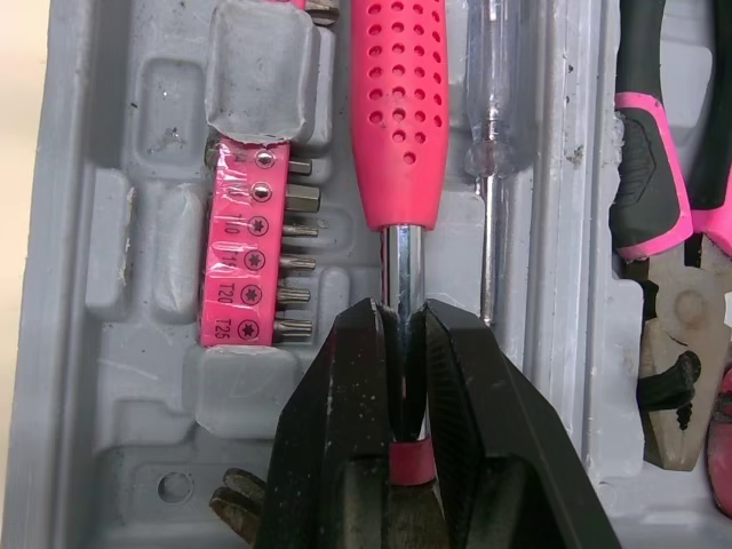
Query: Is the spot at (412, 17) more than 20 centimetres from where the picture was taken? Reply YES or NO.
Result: NO
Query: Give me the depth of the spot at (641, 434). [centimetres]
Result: 11.5
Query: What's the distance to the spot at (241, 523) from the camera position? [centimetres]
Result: 8.8
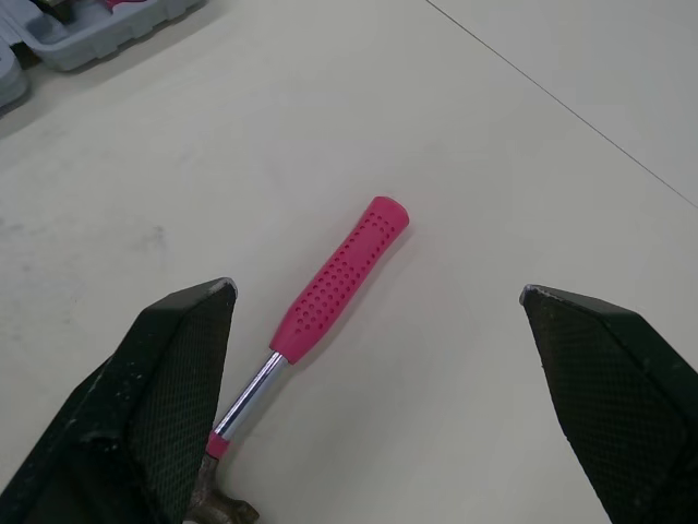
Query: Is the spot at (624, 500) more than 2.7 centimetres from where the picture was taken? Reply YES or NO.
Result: YES
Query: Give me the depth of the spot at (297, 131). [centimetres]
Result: 26.0
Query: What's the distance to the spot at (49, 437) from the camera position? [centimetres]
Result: 5.5
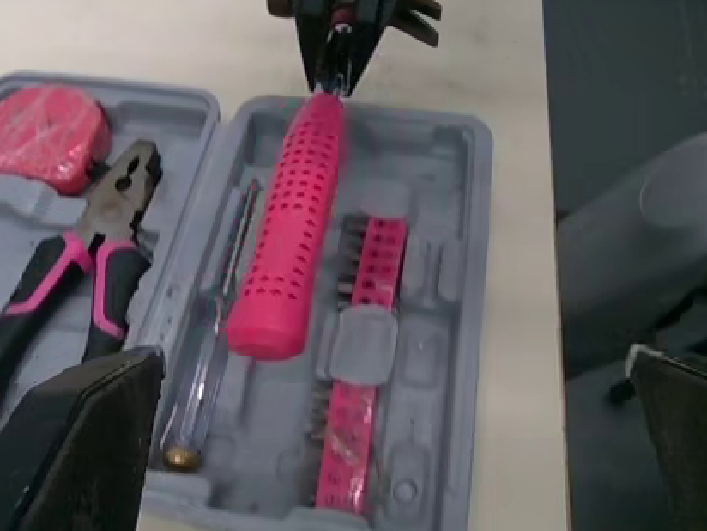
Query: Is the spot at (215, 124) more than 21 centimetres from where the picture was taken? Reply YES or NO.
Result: YES
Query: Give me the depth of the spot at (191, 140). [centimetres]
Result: 33.1
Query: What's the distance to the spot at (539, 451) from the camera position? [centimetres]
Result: 24.6
